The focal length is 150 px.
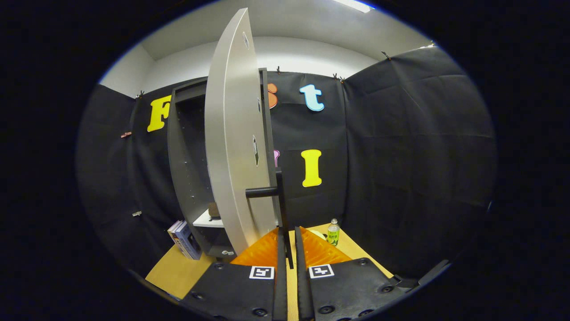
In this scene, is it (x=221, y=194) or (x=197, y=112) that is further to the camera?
(x=197, y=112)

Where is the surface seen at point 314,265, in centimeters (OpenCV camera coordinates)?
(1.6, 6.7, 6.7)

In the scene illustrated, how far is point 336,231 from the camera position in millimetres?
630

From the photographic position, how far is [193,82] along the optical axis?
1.238 ft

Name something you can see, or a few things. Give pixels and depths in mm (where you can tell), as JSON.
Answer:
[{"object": "short horizontal stub", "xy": [260, 192]}, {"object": "white shelf", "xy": [206, 221], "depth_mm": 482}, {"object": "small plastic bottle", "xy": [333, 232], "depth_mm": 630}, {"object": "dark bar handle", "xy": [282, 205]}, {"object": "wooden table", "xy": [178, 272]}, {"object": "shoe cabinet", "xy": [187, 169]}]

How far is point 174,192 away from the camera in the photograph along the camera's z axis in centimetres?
77.4

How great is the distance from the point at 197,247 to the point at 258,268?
81.0 cm

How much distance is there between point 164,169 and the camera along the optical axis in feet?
2.46

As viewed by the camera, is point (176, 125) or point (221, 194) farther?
point (176, 125)

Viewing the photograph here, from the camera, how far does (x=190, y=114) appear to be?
1.651ft

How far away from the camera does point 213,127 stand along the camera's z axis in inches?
3.75

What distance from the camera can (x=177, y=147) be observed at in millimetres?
434

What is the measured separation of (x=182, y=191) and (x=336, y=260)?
1.887ft

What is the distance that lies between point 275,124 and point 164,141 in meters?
0.83

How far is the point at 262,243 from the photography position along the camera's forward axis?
0.327 feet

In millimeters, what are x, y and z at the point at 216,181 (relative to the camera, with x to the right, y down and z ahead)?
(-54, 13, 101)

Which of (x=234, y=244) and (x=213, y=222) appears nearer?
(x=234, y=244)

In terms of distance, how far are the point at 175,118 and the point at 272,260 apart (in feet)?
1.99
